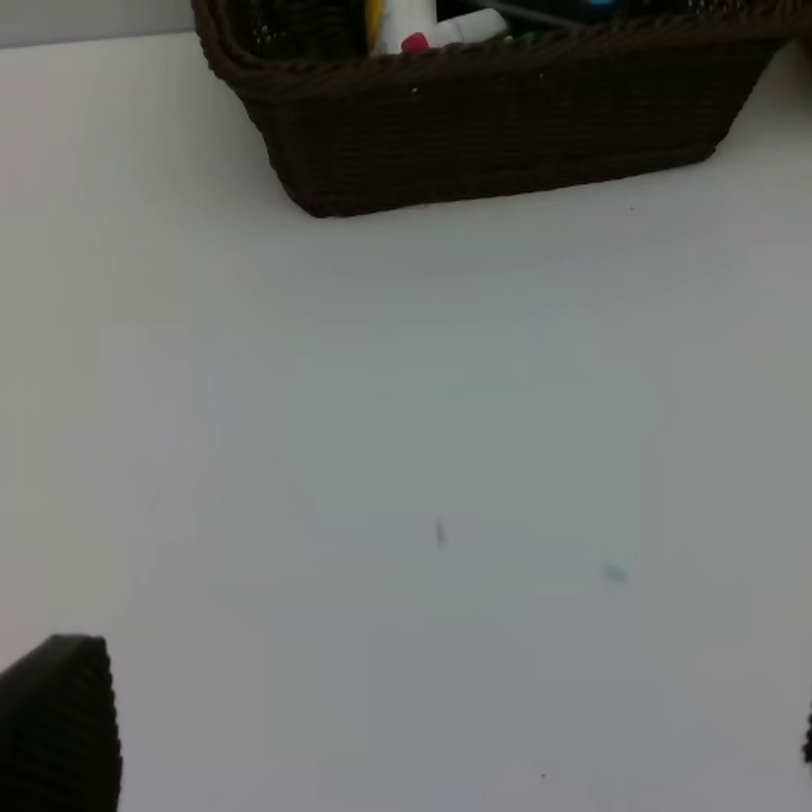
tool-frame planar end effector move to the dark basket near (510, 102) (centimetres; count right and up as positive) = (3.5, 1.9)
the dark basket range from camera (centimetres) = 49.4
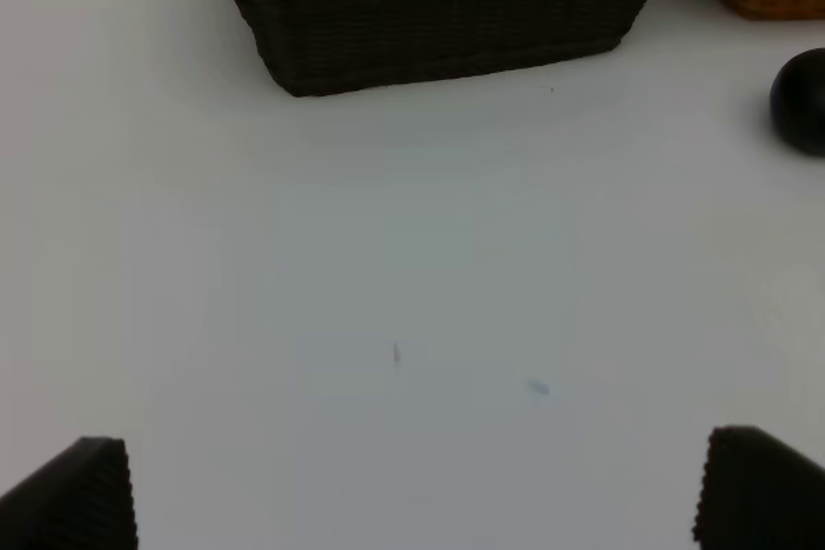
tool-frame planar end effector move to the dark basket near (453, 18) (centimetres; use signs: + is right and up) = (3.6, 0.9)
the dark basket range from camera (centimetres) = 50.6
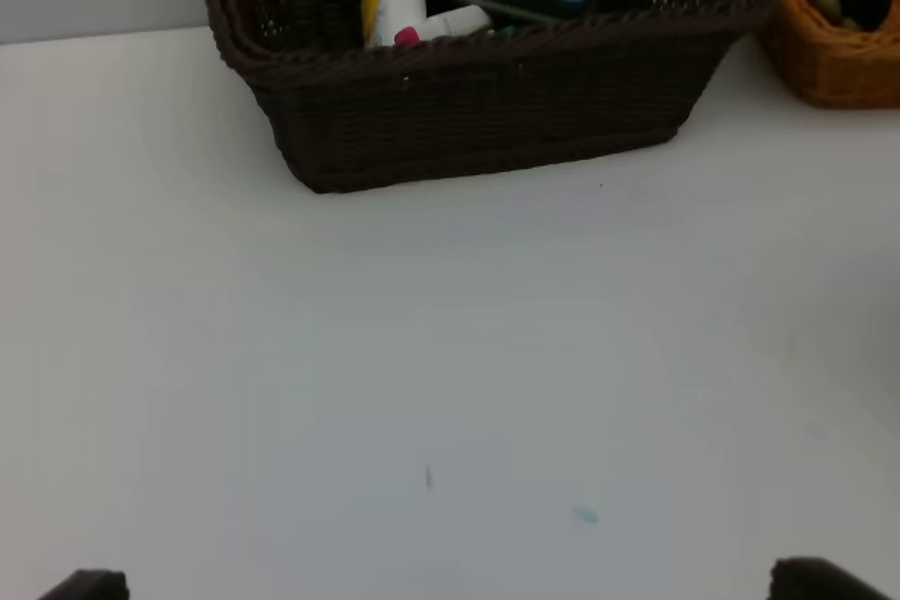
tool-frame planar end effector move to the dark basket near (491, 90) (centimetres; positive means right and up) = (3.6, 1.9)
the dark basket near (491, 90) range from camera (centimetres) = 49.5
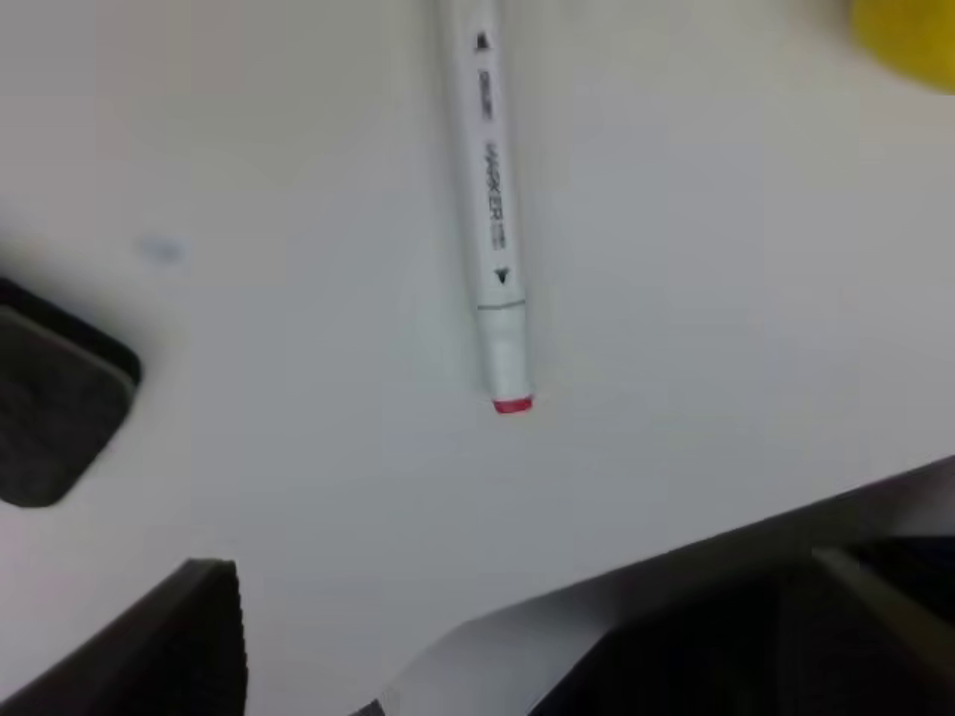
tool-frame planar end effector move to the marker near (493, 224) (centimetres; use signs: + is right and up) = (0.0, 0.9)
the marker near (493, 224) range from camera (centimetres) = 26.7
